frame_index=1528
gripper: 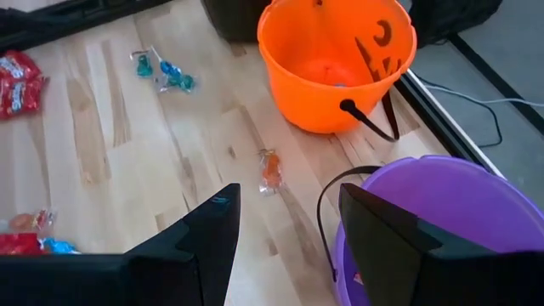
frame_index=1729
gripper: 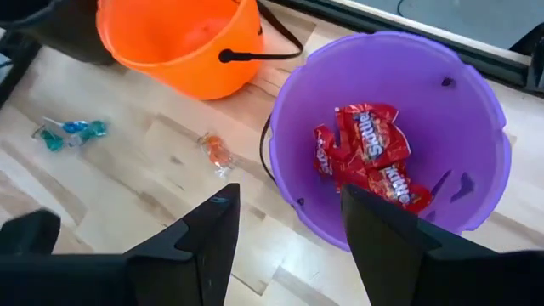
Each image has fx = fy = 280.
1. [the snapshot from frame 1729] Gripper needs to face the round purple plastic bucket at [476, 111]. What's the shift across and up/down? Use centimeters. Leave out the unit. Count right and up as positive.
[15.1, 0.9]
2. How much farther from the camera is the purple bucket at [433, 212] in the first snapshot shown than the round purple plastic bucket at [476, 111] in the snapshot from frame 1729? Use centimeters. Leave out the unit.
8.5
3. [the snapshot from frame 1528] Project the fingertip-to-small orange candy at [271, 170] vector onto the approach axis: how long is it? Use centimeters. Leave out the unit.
25.5
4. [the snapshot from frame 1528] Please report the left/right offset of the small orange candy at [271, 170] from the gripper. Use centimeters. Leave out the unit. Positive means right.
-1.0
